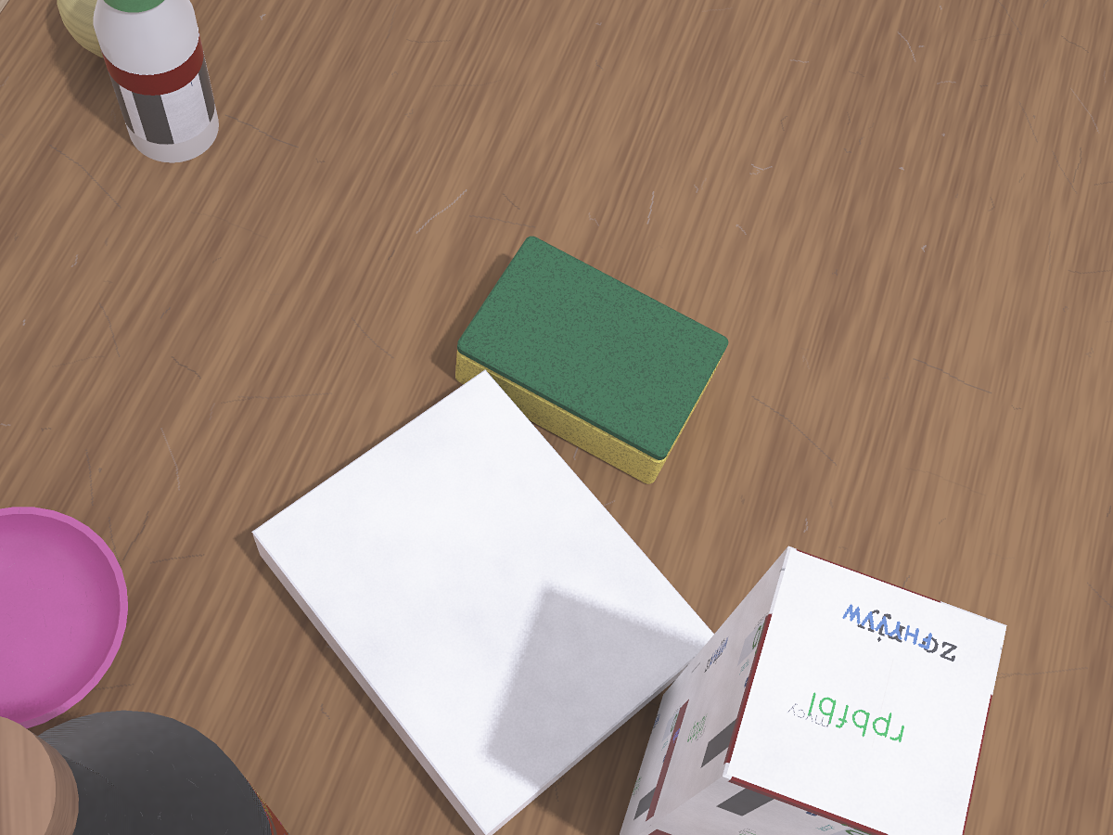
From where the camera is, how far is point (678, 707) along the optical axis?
48.1 centimetres

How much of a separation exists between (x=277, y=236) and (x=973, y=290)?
339 millimetres

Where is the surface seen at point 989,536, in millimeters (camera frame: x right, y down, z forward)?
(196, 54, 593)

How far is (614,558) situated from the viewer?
53.6 cm

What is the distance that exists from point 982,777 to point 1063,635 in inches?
3.01

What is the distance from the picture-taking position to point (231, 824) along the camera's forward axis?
1.062 feet

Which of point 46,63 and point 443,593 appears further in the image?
point 46,63

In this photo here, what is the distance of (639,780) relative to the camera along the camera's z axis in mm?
521

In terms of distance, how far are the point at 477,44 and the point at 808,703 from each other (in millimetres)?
437

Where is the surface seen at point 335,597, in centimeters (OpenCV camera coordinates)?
(-8.8, 7.1, 51.8)

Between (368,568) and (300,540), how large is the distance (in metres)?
0.030

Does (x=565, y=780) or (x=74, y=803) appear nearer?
(x=74, y=803)

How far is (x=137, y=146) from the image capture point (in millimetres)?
625

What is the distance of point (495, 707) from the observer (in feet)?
1.664

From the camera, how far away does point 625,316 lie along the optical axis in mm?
578

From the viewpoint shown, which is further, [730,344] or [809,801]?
[730,344]

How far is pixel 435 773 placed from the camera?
1.650 ft
